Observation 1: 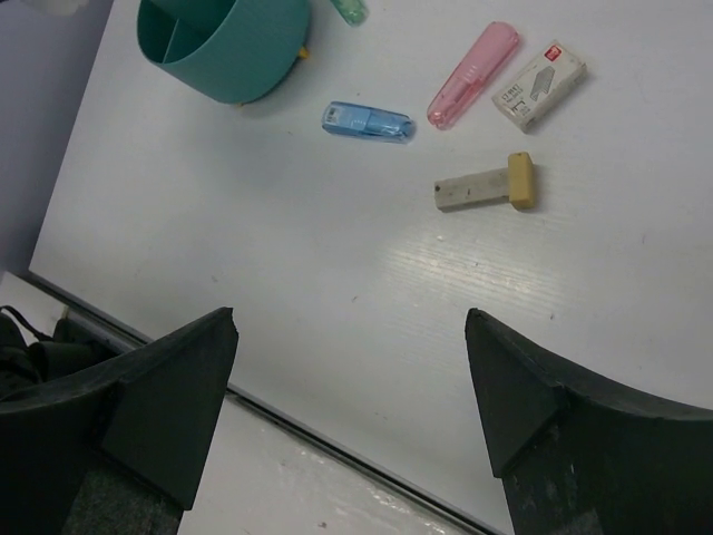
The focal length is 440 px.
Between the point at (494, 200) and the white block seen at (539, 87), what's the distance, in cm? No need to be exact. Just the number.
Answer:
8
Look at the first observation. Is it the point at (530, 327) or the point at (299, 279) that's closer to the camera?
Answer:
point at (530, 327)
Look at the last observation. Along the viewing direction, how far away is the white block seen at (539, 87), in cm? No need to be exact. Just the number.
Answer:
29
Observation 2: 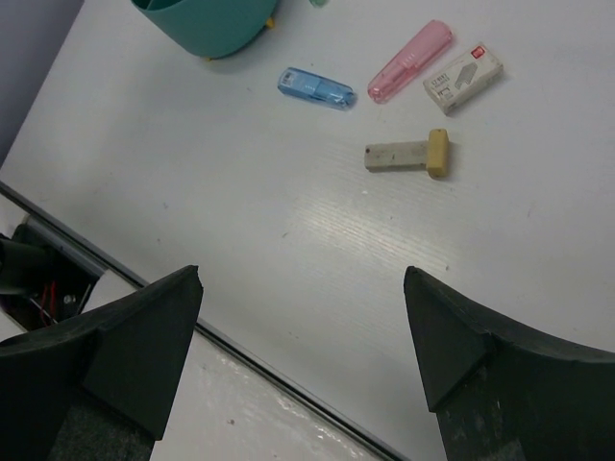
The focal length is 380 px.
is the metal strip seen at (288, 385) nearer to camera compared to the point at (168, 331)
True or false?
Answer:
False.
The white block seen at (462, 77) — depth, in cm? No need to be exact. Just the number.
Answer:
30
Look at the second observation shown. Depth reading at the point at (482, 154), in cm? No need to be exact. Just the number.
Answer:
29
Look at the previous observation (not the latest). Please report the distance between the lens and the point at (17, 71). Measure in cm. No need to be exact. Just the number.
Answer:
61
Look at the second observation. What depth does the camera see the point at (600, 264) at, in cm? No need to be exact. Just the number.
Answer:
24
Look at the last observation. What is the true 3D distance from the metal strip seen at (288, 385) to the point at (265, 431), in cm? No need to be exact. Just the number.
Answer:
4
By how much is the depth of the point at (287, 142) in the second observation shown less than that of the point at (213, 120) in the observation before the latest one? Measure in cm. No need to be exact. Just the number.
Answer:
10
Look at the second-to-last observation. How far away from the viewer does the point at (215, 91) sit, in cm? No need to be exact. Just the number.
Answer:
39
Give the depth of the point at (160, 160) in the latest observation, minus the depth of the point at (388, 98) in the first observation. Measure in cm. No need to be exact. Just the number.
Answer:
8
